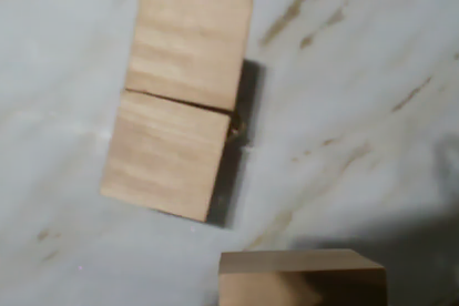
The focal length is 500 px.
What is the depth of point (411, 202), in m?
0.38
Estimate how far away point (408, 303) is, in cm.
38.8
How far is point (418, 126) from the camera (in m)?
0.38
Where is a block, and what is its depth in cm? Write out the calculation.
Location: (169, 139)
Edges: (111, 142), (216, 168)
Apparent span = sqrt((216 - 111)**2 + (168 - 142)**2) = 108 px
True span ~ 5.9 cm
Depth = focal length * true span / apparent span = 500 * 5.9 / 108 = 27.3 cm
